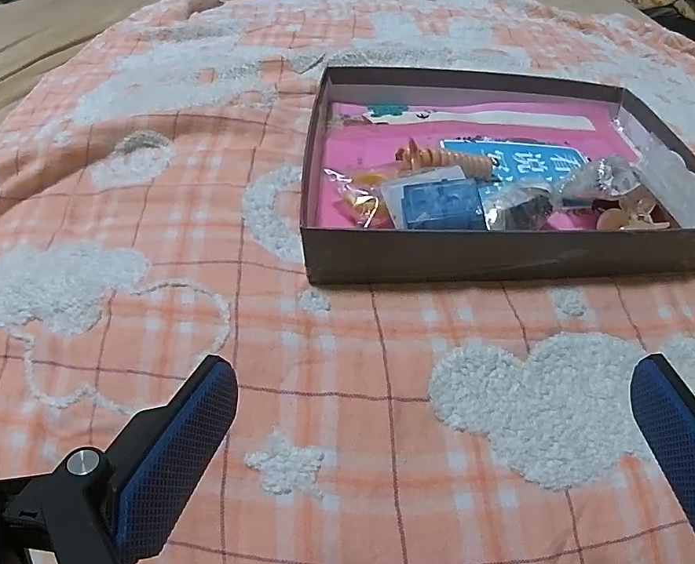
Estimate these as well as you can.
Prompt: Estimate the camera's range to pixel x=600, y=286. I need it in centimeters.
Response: Its depth is about 26.7 centimeters.

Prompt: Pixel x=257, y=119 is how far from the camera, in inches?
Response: 15.3 inches or so.

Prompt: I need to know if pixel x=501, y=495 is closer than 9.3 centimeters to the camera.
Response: no

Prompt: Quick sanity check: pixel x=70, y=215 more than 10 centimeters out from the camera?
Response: yes

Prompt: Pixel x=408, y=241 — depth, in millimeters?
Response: Roughly 250 millimeters.

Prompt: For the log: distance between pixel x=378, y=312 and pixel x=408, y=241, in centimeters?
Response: Straight line: 4.2 centimeters.

